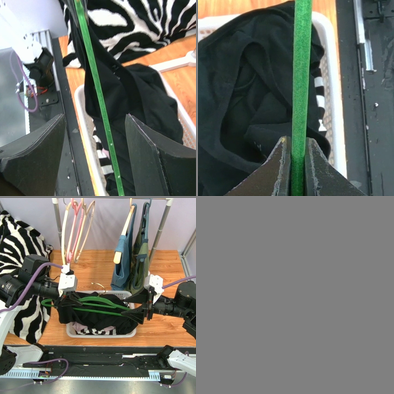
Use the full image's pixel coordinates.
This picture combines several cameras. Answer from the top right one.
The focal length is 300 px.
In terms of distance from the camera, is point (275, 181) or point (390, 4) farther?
point (390, 4)

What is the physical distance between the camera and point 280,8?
16.78 inches

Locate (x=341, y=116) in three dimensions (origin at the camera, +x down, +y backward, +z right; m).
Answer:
(0.026, -0.429, 0.064)

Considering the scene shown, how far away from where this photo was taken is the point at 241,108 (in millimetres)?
378

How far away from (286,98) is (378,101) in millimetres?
229

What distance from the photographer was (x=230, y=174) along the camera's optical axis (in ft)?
1.201

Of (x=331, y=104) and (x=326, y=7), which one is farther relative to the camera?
(x=326, y=7)

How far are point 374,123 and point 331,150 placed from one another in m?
0.135

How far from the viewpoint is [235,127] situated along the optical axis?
0.372 meters

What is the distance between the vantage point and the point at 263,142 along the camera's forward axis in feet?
1.165

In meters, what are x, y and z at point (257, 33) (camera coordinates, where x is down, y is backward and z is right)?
(-0.084, -0.398, -0.051)

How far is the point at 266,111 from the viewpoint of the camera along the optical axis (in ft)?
1.221

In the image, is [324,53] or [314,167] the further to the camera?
[324,53]

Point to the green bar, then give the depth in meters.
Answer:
(302, 44), 0.116 meters

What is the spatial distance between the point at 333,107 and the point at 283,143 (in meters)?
0.302

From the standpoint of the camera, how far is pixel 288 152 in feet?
0.429

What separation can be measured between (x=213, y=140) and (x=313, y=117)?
12.8 cm

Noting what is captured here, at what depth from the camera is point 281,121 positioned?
370 mm
